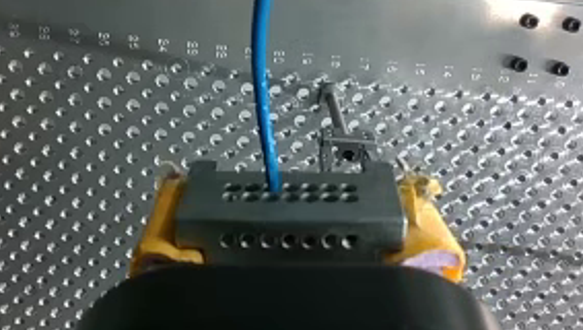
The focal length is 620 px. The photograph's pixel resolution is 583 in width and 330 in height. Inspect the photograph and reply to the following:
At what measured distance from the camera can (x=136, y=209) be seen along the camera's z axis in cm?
47.1

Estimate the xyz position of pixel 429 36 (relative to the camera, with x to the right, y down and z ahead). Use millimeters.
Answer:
(95, -89, 427)

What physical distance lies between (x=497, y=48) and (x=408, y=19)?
66mm

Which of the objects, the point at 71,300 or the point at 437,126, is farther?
the point at 71,300

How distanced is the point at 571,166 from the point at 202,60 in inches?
11.18

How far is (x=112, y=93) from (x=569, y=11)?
321mm

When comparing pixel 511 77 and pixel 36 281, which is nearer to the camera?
pixel 511 77

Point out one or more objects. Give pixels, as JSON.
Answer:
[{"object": "grey connector", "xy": [287, 209]}]

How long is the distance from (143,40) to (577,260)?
0.375 metres

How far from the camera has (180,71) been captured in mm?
433

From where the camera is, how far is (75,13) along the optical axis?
415 mm

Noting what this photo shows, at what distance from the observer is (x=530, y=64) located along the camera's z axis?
43.5 cm

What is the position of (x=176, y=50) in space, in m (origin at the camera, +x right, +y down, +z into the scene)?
(-0.080, -0.079, 0.427)

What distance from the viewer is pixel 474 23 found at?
16.69 inches

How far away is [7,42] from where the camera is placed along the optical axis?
42.2 centimetres

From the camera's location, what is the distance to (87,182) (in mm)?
462

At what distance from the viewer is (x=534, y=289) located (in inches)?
19.90

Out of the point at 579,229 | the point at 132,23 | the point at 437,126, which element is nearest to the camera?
the point at 132,23
